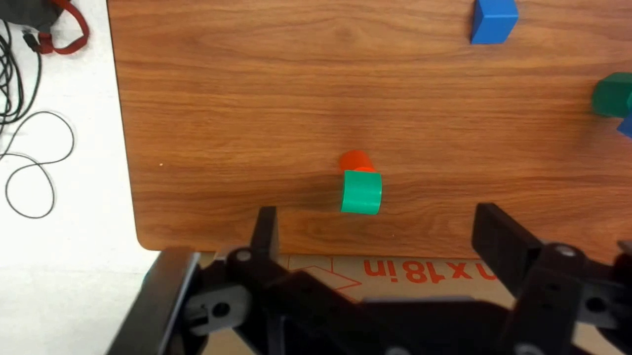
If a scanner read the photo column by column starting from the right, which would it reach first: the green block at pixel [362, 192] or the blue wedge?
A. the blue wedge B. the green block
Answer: A
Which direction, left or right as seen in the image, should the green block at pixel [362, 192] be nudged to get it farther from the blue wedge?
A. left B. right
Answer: A
